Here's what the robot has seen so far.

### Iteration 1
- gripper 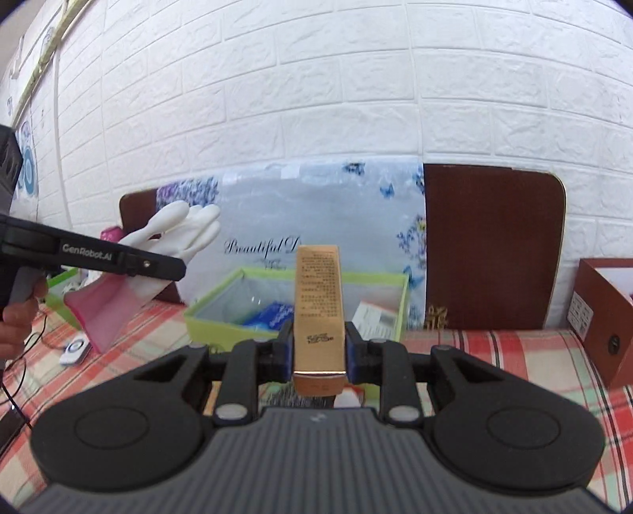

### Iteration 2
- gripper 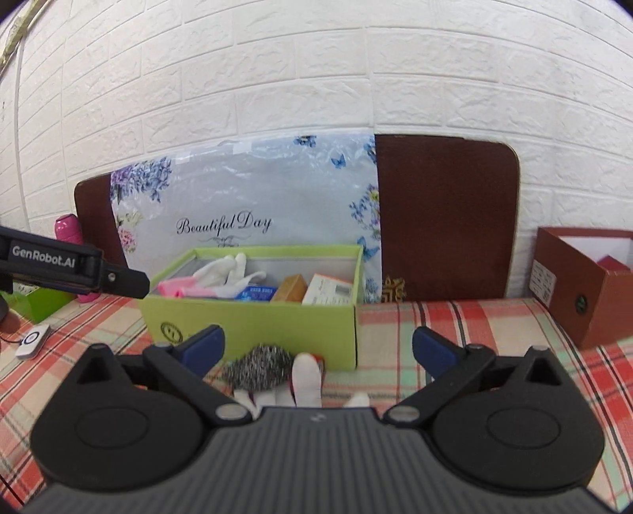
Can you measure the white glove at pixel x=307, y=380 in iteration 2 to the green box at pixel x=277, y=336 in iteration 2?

63 mm

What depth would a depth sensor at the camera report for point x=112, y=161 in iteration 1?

552 mm

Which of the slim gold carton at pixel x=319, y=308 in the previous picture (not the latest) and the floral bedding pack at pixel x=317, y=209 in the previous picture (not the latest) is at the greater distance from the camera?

the floral bedding pack

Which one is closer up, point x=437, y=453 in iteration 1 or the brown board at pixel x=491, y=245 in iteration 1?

point x=437, y=453 in iteration 1

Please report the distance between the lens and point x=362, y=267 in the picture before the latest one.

420 mm

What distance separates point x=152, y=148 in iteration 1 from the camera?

499 mm

